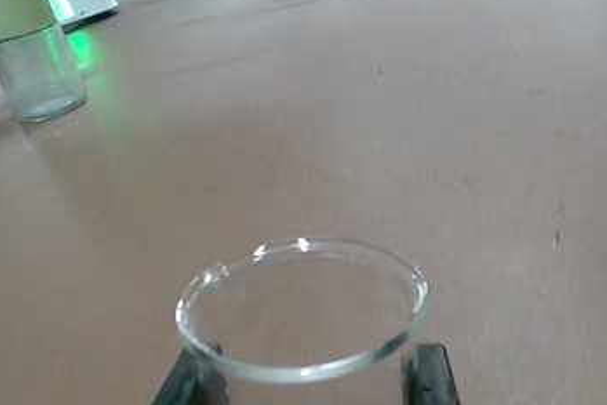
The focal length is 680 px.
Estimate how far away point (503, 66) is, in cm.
51.4
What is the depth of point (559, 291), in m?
0.26
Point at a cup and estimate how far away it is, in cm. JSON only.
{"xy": [296, 331], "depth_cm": 17.0}
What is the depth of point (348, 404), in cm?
13.3
